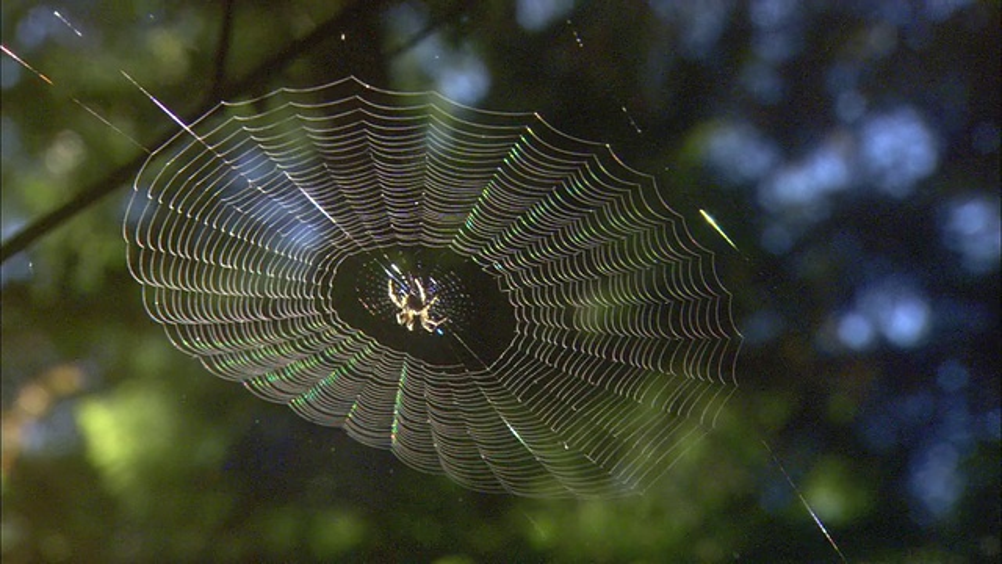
1. Depth reading at the spider web at x=495, y=257 (cm)? Reply in plain English.
The range from the camera to the spider web at x=495, y=257 is 46.1 centimeters.
2. Depth reading at the spider at x=414, y=306 (cm)? Reply in plain English.
The range from the camera to the spider at x=414, y=306 is 48.0 centimeters.
3. Depth reading at the spot at x=598, y=365 (cm)? Reply in plain English.
The range from the camera to the spot at x=598, y=365 is 48.9 centimeters.
4. Depth reading at the spot at x=760, y=102 (cm)? Reply in plain English.
The range from the camera to the spot at x=760, y=102 is 47.3 centimeters.
5. Depth reading at the spot at x=436, y=359 (cm)? Reply in plain English.
The range from the camera to the spot at x=436, y=359 is 47.6 centimeters.
6. Depth reading at the spot at x=569, y=461 (cm)? Reply in plain English.
The range from the camera to the spot at x=569, y=461 is 47.5 centimeters.
